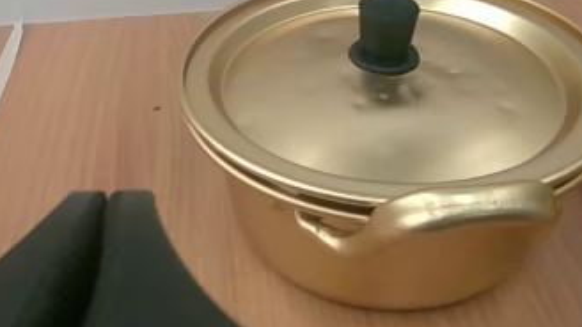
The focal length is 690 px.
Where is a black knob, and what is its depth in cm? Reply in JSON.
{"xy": [385, 31], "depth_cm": 26.5}
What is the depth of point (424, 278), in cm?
24.7
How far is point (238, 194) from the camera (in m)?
0.269
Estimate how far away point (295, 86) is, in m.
0.277
